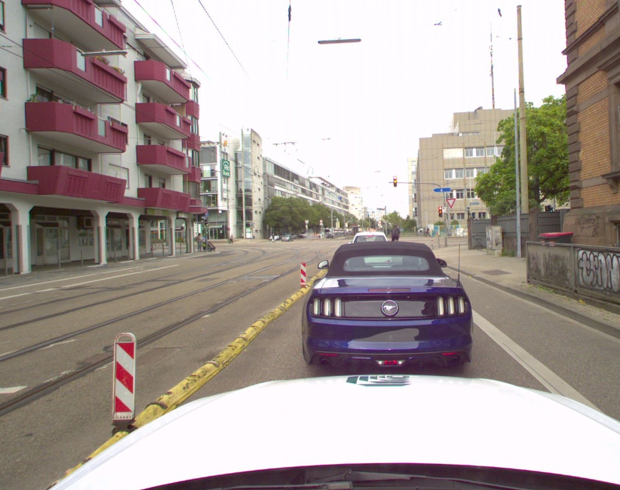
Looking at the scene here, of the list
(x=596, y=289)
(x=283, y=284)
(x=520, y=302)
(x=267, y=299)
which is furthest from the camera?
(x=283, y=284)

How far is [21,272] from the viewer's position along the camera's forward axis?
18.9 metres

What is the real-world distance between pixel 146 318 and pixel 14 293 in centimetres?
791

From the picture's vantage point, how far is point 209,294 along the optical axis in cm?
1033

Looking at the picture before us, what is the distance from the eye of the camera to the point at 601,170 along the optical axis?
9667 millimetres

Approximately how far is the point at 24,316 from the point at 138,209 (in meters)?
19.7

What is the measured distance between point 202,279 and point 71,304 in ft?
14.6

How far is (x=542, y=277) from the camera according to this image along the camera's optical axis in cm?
804

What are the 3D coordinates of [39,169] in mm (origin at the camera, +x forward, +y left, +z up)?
(18985, 11589, 3334)

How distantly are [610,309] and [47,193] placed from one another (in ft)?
69.3

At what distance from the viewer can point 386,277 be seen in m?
4.08

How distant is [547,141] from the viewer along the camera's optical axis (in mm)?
21990

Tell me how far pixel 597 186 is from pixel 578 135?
72.7 inches

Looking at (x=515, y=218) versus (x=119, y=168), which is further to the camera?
(x=119, y=168)

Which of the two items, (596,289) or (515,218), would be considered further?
(515,218)

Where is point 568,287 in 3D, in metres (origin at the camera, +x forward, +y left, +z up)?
(6.97, -5.18, -0.85)

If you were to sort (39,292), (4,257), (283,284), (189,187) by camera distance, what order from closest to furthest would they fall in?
(283,284), (39,292), (4,257), (189,187)

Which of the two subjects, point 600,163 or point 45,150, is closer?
point 600,163

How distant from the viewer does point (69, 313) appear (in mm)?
8873

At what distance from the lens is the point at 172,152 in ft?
91.9

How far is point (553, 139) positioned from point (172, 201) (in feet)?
85.2

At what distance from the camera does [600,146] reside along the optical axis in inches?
378

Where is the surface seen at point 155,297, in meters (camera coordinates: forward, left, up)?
(10.51, 3.75, -1.26)
